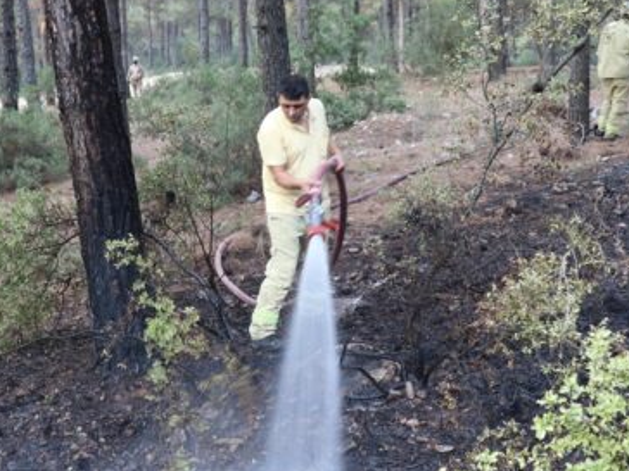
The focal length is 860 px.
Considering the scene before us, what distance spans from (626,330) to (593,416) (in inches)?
107

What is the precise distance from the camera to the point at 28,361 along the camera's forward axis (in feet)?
17.4

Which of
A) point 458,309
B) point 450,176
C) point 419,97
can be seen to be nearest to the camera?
point 458,309

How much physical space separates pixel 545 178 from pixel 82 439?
5.00 metres

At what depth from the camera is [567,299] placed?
3727 millimetres

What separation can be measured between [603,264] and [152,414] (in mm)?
2527

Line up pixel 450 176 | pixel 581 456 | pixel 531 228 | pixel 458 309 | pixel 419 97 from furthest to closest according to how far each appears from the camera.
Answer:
pixel 419 97, pixel 450 176, pixel 531 228, pixel 458 309, pixel 581 456

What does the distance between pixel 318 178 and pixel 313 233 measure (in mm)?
356

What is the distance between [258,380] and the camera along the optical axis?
4796 mm

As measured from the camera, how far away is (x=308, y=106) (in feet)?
17.4

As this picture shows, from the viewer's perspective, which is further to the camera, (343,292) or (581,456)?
(343,292)

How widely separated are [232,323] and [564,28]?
118 inches

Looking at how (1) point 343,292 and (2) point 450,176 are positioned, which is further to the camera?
(2) point 450,176

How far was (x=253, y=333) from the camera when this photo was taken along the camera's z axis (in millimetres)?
5245

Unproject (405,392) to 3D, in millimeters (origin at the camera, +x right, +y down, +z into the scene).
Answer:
(459, 812, 4534)

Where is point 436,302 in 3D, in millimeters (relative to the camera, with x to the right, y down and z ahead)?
(756, 428, 5599)

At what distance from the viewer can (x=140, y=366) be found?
4.94m

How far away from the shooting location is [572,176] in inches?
341

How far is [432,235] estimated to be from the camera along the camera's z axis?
5235mm

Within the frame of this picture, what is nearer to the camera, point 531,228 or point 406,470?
point 406,470

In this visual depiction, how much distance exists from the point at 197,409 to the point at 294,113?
183cm

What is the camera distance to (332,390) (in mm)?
4600

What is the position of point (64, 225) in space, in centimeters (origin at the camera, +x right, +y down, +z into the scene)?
(-163, -7, 547)
